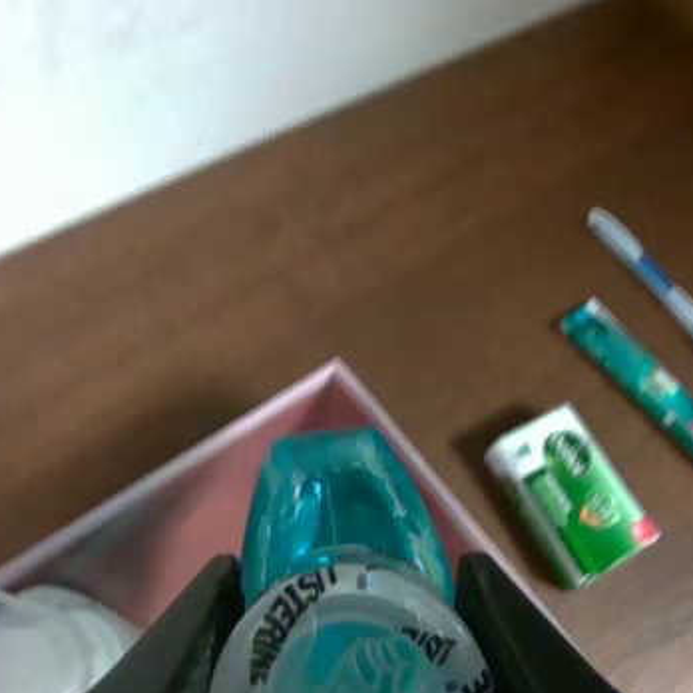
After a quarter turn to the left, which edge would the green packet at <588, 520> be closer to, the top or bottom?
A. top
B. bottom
A

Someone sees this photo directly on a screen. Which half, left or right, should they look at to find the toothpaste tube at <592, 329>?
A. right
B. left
A

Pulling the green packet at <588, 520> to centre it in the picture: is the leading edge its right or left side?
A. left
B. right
A

